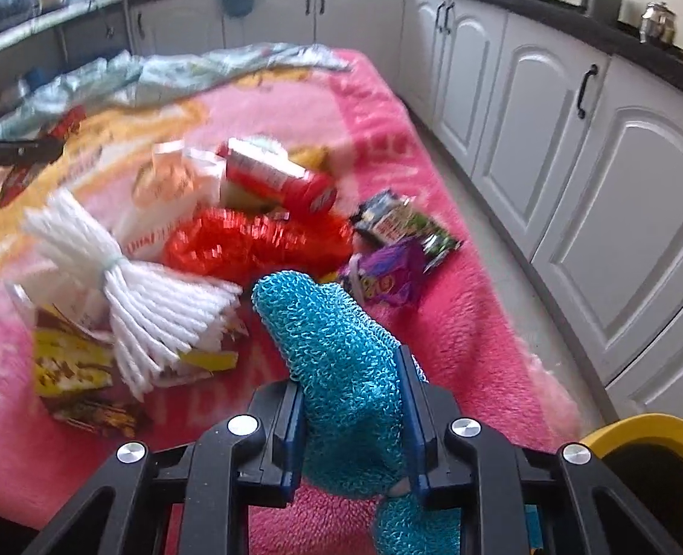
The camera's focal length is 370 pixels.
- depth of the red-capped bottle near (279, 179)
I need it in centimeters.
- Approximately 22.4 centimeters.
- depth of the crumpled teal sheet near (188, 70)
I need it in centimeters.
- Approximately 53.1 centimeters.
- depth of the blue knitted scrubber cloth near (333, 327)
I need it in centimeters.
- Approximately 10.9 centimeters.
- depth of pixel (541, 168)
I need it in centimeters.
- Approximately 79.9 centimeters.
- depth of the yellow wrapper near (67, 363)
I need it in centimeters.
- Approximately 15.3 centimeters.
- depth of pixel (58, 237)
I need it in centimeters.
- Approximately 16.0 centimeters.
